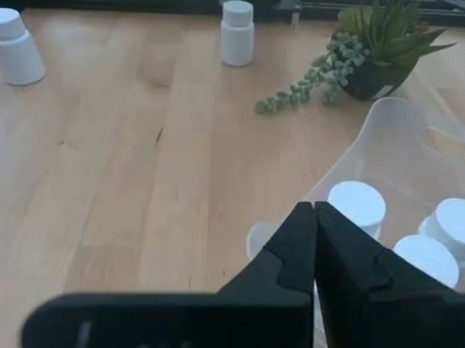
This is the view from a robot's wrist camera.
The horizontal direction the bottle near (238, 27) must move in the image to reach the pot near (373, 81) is right.
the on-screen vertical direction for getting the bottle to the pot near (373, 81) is down
